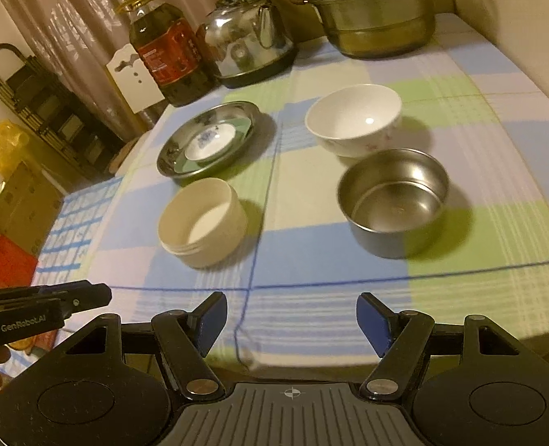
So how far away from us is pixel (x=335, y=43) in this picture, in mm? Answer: 581
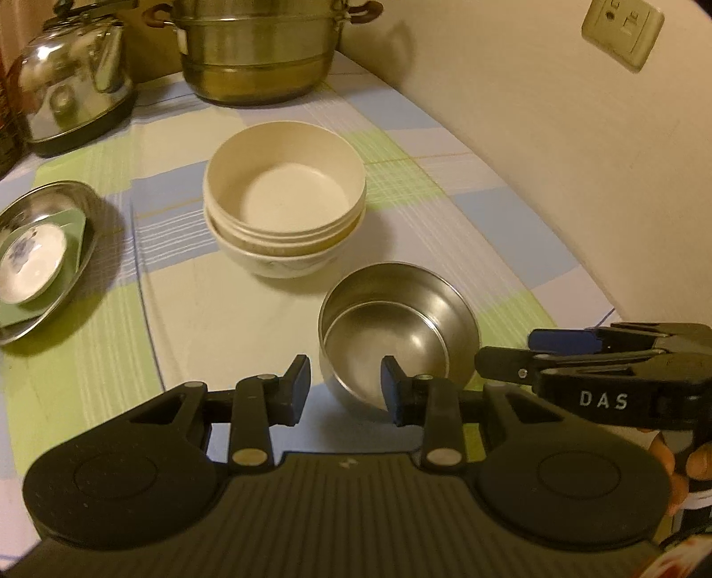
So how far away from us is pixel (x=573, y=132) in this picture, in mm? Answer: 307
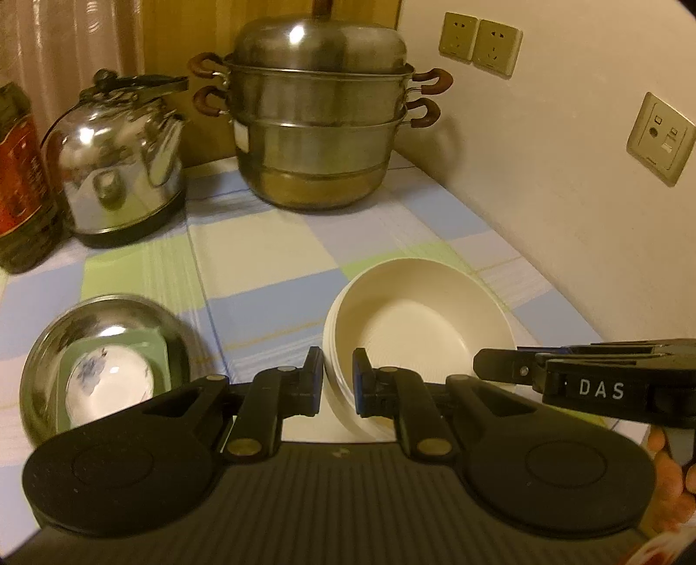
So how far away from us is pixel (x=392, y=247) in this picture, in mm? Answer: 451
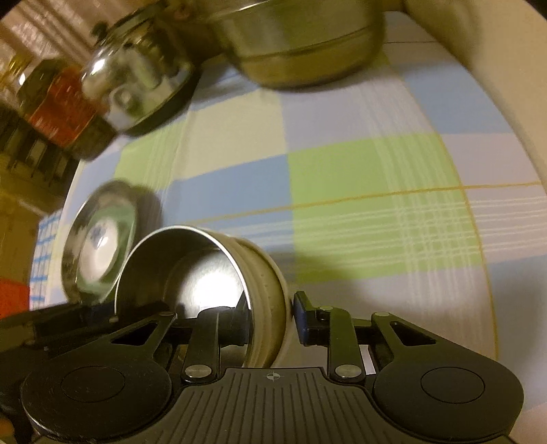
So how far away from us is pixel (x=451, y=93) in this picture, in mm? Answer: 231
